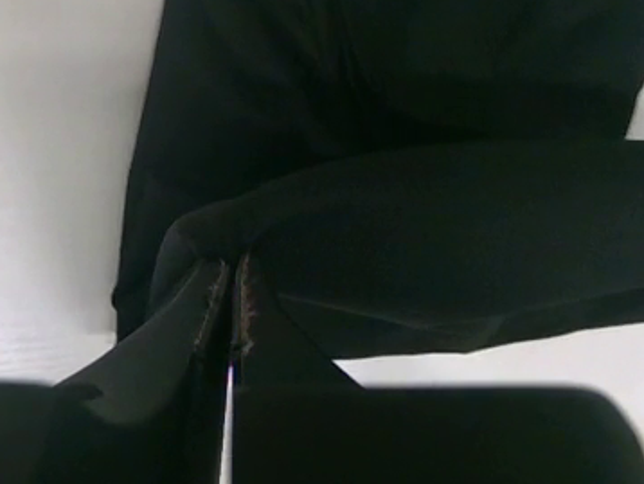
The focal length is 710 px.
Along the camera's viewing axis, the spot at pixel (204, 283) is 121 mm out.
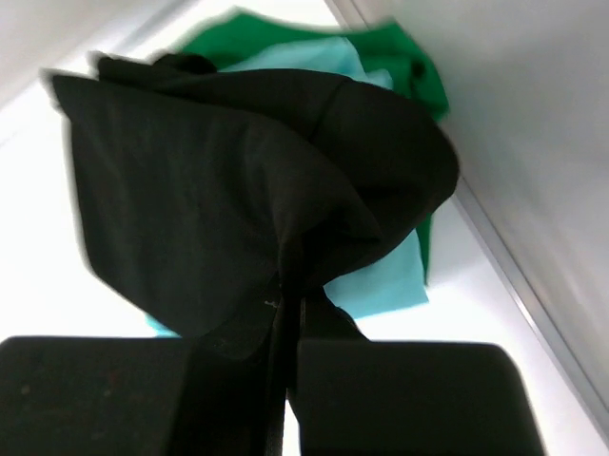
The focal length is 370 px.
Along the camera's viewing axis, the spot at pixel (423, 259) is 302 mm out.
